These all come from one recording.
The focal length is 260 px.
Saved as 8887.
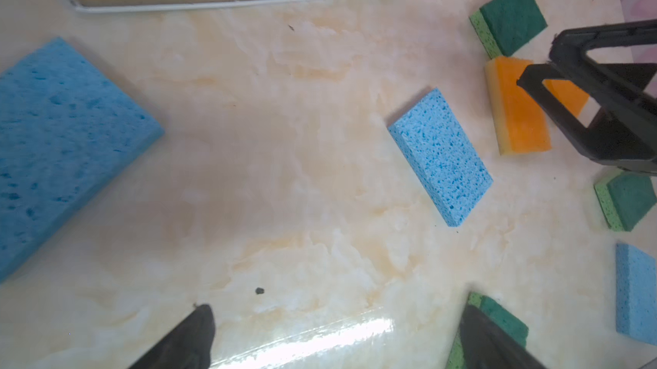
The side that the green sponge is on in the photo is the right.
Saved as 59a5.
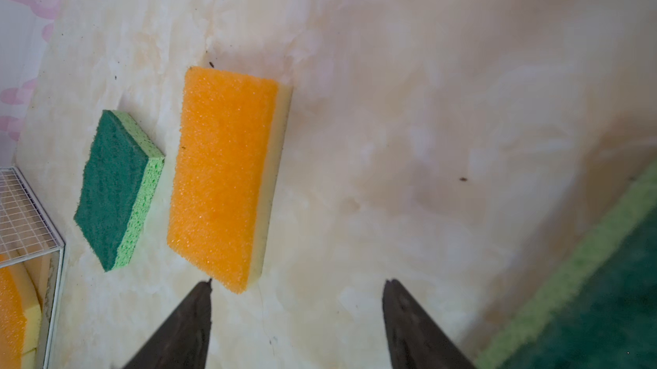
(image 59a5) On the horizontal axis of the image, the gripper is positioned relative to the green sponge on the right.
